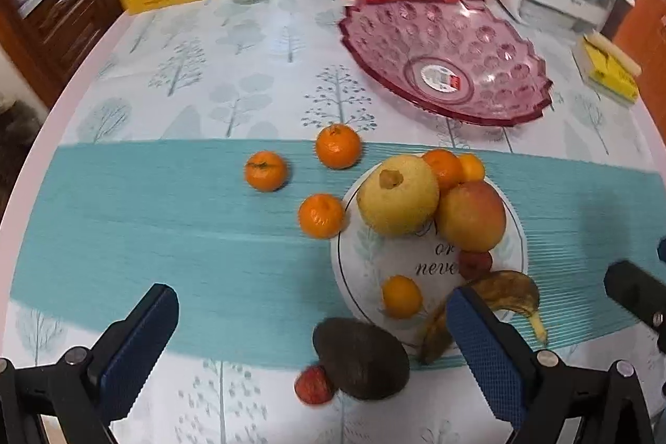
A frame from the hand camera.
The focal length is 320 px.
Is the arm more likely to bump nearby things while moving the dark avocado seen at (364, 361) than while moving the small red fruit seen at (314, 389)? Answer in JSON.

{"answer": "yes"}

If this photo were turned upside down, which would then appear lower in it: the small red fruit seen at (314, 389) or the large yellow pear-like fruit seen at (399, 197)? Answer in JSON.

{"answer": "the large yellow pear-like fruit"}

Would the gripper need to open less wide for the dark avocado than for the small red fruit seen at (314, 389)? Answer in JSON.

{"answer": "no"}

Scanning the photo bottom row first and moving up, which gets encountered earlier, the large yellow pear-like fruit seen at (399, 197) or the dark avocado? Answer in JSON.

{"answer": "the dark avocado"}

